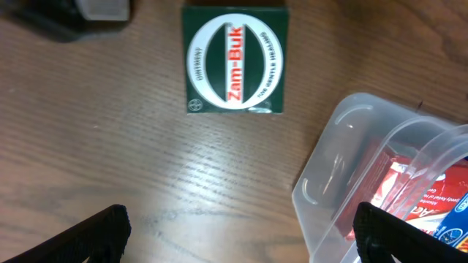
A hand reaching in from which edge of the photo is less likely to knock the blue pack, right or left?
left

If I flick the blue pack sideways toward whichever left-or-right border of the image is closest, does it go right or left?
right

